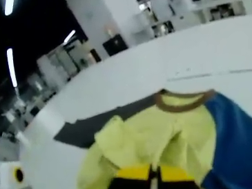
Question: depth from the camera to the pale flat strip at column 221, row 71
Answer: That's 289 mm.

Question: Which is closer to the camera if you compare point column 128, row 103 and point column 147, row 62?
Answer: Point column 128, row 103 is closest.

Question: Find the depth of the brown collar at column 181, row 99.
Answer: Roughly 292 mm.

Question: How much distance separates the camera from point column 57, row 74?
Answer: It's about 5382 mm away.

